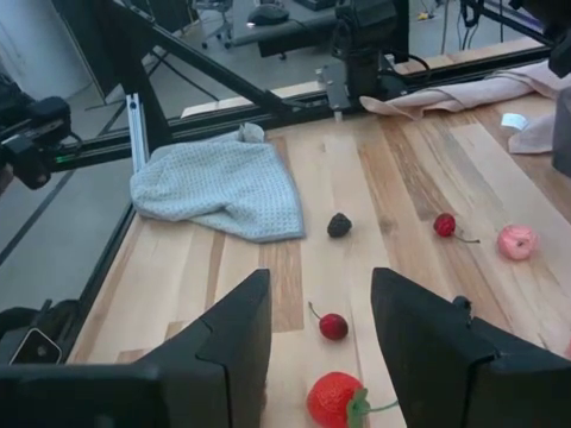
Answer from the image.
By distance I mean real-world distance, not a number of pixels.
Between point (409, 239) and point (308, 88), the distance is 438 millimetres.
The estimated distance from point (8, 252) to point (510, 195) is 2479 millimetres.
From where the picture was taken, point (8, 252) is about 2126 millimetres away.
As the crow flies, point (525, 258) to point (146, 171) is 481 millimetres.
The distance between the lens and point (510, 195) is 413 millimetres.
